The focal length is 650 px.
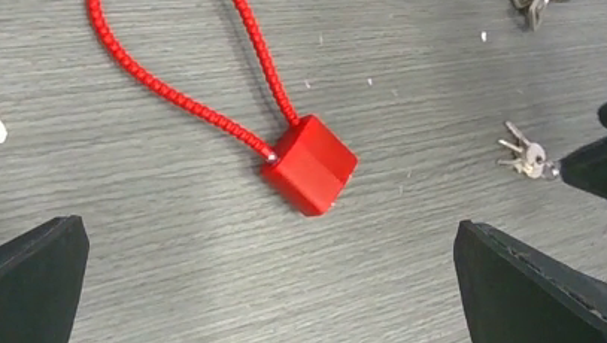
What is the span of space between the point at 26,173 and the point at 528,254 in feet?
0.617

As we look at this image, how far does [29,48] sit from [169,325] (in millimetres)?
122

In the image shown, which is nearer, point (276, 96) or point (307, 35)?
point (276, 96)

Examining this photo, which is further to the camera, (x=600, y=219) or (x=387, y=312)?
(x=600, y=219)

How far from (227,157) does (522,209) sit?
17.4cm

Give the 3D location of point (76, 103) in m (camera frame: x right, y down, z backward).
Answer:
(-0.088, -0.026, -0.247)

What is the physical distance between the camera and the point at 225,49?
278mm

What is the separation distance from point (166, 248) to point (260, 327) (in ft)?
0.180

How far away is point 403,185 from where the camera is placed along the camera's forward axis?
31.9 cm

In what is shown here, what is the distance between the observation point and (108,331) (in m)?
0.249

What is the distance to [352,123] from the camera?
30.7 cm

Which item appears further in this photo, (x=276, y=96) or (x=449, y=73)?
(x=449, y=73)

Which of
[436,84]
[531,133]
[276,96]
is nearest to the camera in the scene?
[276,96]

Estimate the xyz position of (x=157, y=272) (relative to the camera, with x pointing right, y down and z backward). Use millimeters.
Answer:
(-59, 40, -259)

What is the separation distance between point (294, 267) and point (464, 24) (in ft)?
0.525

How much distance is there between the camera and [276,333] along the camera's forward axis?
28.3cm

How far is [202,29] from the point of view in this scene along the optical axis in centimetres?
27.3

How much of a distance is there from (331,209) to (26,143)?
0.443 ft

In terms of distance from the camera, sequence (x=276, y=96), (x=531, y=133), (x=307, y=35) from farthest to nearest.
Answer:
(x=531, y=133) > (x=307, y=35) > (x=276, y=96)

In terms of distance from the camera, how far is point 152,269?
0.258 meters

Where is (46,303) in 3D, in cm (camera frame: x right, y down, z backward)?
(-5.0, 2.6, -12.4)

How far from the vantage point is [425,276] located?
32.3 centimetres

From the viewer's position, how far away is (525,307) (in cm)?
11.0
